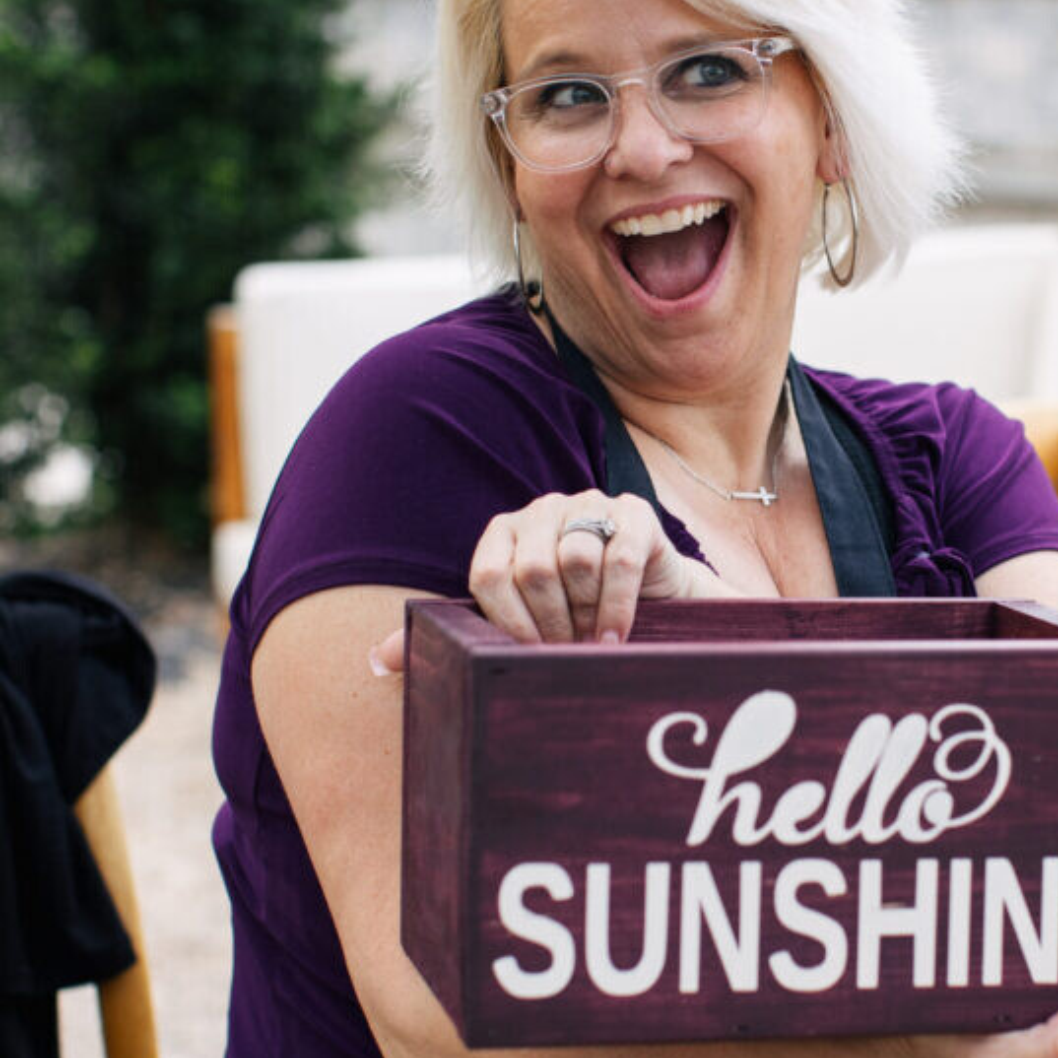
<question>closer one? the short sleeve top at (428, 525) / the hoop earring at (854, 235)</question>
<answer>the short sleeve top</answer>
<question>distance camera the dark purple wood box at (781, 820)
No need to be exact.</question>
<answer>3 feet</answer>
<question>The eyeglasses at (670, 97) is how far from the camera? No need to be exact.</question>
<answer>5 feet</answer>
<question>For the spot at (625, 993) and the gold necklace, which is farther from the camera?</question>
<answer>the gold necklace</answer>
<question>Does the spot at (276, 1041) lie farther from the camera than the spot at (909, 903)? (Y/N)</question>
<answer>Y</answer>
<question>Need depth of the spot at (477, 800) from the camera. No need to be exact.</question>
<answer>3 feet</answer>
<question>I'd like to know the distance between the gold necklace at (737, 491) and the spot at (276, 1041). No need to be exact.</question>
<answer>1 foot</answer>
